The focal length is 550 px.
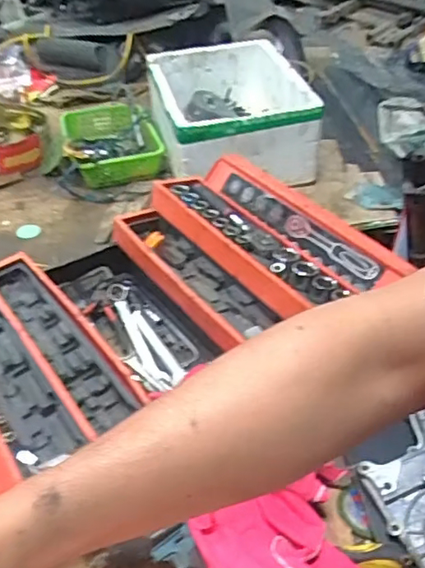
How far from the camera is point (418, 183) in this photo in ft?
2.491

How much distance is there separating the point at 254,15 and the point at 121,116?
818 millimetres

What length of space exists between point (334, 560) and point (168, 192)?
2.141ft

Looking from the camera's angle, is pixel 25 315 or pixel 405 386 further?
pixel 25 315

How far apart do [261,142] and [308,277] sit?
0.494 m

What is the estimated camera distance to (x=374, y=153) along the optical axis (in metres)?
1.488

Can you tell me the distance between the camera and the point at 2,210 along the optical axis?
1.304m

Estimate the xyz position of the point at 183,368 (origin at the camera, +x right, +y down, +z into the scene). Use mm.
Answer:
(-48, 140, 896)

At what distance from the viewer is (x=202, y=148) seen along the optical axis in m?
1.206

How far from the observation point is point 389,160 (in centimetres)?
144.4

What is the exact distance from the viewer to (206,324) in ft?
2.802

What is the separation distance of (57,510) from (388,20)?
2.415 metres

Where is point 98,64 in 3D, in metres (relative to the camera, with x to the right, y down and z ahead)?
(-0.332, -0.618, 1.733)

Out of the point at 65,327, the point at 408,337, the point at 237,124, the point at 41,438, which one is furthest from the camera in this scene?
the point at 237,124

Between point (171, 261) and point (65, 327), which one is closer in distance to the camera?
point (65, 327)

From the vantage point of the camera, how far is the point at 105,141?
1.478m

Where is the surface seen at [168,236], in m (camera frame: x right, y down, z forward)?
(-0.080, -0.079, 1.018)

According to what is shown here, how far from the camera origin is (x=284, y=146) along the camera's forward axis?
4.141 feet

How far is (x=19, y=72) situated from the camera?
5.837 feet

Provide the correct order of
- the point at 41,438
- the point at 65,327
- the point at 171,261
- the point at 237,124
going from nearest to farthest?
the point at 41,438 < the point at 65,327 < the point at 171,261 < the point at 237,124

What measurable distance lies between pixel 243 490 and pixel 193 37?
6.207ft

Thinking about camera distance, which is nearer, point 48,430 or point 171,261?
point 48,430

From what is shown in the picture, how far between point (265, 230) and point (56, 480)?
0.740m
